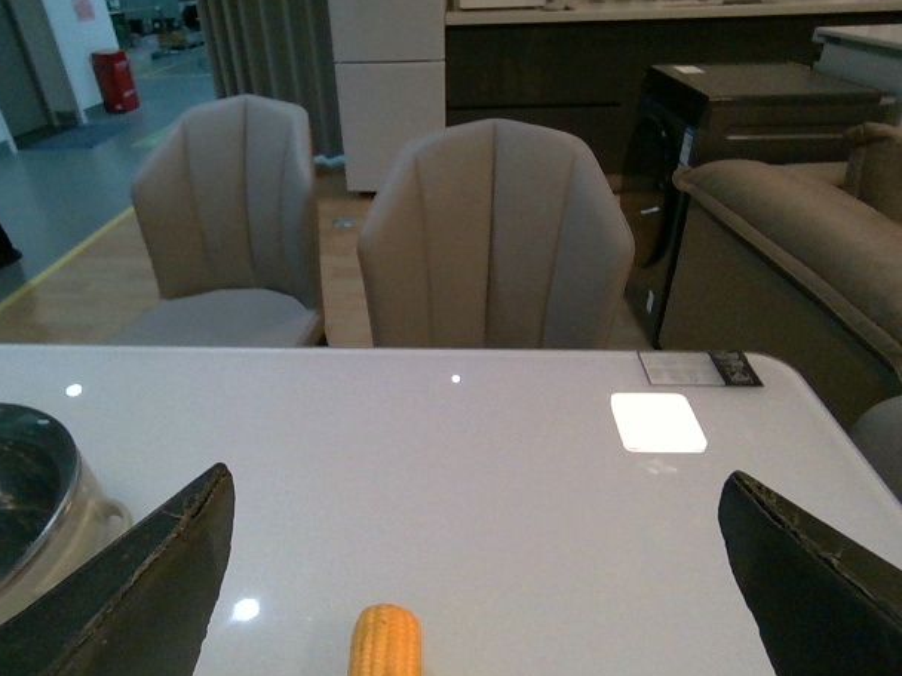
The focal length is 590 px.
Query: Could you work out the full three-part move from my fingertips to the corn? Give it in mm. Use a full sentence.
Result: In the tool frame, the corn is offset from the fingertips by 35 millimetres left, 277 millimetres down and 161 millimetres forward.
